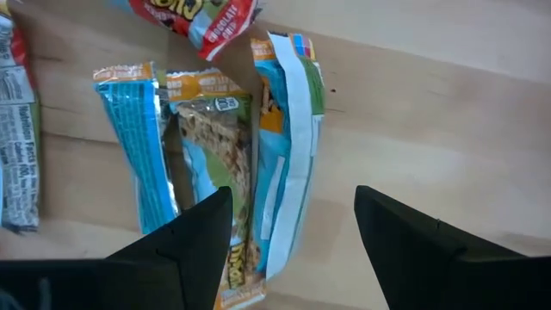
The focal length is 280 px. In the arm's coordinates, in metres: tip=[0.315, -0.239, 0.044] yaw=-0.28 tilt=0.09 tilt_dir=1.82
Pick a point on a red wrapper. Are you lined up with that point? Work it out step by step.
Red wrapper: at (194, 17)
Where the gripper would land: (299, 182)
Error right in the image ≈ -0.044 m
Error up in the image ≈ 0.071 m
Image right, in the arm's axes = (cos(yaw), sin(yaw)) = (cos(-0.28), sin(-0.28)) = (0.961, -0.276)
Image up, in the arm's axes = (-sin(yaw), cos(yaw)) = (0.276, 0.961)
Move = error right × image right + error up × image up = -0.044 × (0.961, -0.276) + 0.071 × (0.276, 0.961) = (-0.023, 0.080) m
New position = tip + move = (0.315, -0.239) + (-0.023, 0.080) = (0.292, -0.159) m
Length of the move = √((-0.023)² + 0.080²) = 0.083 m
Lined up (within 0.02 m)? 0.083 ≥ 0.02, so no
